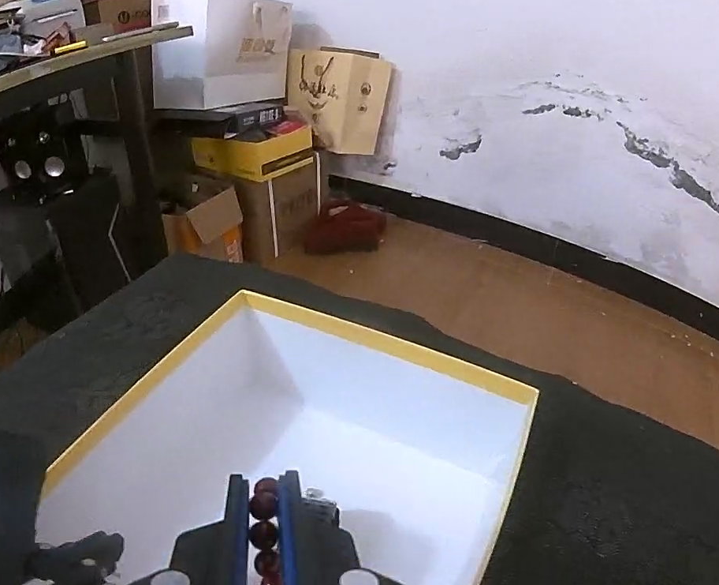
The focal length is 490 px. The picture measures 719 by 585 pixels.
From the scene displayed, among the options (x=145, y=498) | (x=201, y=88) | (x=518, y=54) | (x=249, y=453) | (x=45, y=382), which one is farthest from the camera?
(x=518, y=54)

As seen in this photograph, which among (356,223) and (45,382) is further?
(356,223)

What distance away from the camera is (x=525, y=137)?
1.402 m

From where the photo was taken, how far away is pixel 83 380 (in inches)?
16.87

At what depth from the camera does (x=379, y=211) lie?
5.789ft

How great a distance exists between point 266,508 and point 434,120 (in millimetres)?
1562

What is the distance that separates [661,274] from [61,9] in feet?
5.950

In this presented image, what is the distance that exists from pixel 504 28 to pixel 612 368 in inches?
39.09

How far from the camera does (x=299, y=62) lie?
148.1 cm

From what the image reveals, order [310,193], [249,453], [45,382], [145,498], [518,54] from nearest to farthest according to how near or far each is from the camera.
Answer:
[145,498]
[249,453]
[45,382]
[518,54]
[310,193]

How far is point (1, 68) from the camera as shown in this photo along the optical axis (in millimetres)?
595

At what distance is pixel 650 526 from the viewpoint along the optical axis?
1.085ft

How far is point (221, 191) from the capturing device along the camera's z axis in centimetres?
124.1

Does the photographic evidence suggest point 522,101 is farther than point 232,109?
Yes

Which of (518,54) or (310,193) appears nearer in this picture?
(518,54)

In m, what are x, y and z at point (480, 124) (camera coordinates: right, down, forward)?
(0.398, -0.538, 1.453)

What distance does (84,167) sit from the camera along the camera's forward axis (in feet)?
3.192

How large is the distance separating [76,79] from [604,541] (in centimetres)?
96.0

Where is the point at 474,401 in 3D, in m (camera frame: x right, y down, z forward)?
(0.083, 0.074, 0.331)

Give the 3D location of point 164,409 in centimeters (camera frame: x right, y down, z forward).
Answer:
(-13.8, 8.2, 31.8)

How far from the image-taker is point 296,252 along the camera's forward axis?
1.518 m

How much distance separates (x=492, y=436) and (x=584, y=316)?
1.164 m

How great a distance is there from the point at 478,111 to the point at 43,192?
124.1cm
